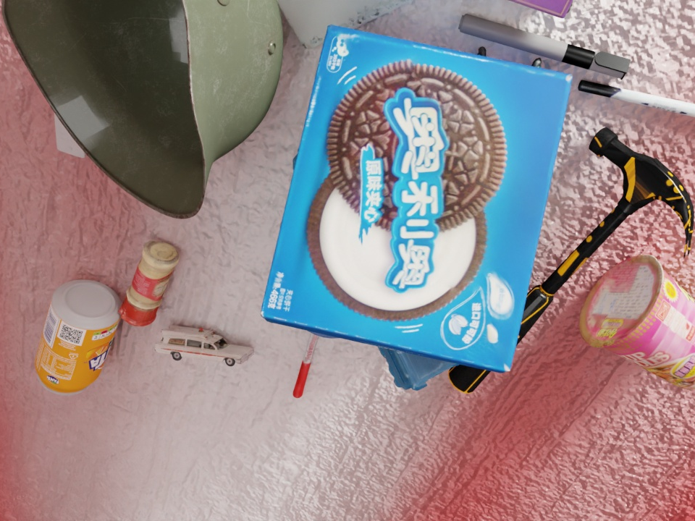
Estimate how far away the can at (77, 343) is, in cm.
81.2
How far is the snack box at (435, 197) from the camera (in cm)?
52.8
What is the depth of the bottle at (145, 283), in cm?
76.4
